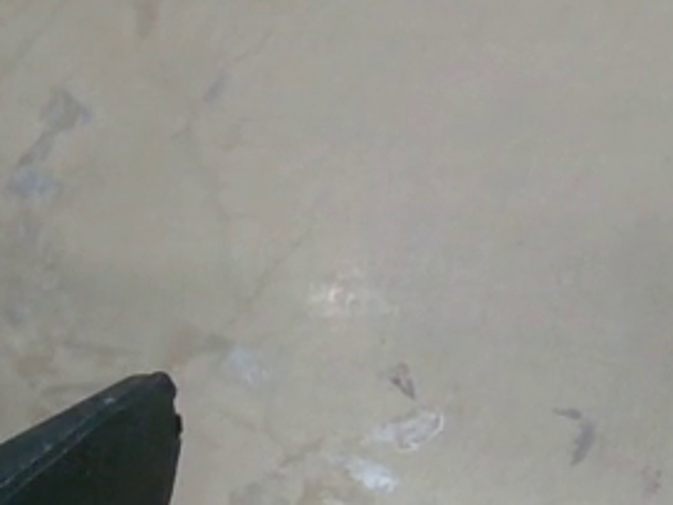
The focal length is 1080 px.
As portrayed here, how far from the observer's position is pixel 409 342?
1.308 ft

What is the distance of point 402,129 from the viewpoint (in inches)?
17.19

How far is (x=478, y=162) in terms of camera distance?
41.5 centimetres

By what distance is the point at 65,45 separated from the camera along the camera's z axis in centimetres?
54.5

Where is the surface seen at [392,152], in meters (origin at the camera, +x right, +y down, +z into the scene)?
(0.024, -0.040, 0.435)

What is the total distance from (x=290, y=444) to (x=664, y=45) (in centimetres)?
20.6

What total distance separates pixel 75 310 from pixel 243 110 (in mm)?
112

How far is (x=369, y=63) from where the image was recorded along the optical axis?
45.7 cm

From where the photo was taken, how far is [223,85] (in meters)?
0.489

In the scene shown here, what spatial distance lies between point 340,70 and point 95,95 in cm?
12.8

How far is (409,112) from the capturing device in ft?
1.439

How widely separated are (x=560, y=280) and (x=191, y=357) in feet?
0.503

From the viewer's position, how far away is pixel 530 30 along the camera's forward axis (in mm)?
427

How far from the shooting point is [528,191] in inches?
15.74

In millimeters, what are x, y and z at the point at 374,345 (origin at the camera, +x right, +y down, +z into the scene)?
(16, 35, 405)

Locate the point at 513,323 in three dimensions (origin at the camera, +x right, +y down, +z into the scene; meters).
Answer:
(0.064, 0.025, 0.382)

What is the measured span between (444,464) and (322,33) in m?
0.202
